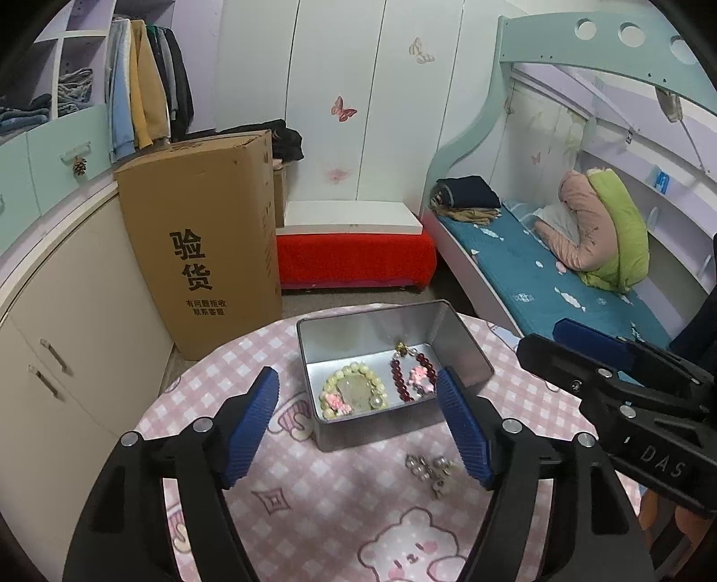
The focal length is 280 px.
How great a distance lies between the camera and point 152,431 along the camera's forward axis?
187 mm

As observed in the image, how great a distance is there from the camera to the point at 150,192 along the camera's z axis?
56.4 centimetres

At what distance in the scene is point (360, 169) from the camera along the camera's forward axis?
1355 mm

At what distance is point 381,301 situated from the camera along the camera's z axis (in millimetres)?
1441

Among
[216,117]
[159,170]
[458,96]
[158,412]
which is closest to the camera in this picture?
[158,412]

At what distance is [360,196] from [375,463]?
1.446 meters

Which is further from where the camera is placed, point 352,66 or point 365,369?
point 352,66

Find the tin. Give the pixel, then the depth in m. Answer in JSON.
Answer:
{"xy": [461, 344], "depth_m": 0.245}

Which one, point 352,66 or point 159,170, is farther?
point 352,66

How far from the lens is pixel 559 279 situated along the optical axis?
1.019 meters

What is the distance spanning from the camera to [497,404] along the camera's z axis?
251 mm

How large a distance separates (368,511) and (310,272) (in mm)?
1181

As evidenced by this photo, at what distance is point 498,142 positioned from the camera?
1291 mm

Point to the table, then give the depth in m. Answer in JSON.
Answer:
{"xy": [339, 505], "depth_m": 0.173}

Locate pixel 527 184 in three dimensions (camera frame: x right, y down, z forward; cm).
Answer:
(111.0, -77.3, 148.4)

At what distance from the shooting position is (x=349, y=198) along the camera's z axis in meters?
1.460

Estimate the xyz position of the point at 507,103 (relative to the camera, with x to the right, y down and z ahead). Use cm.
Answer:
(84.1, -113.0, 112.1)

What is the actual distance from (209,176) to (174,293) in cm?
45.3

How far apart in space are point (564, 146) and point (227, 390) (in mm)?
2178
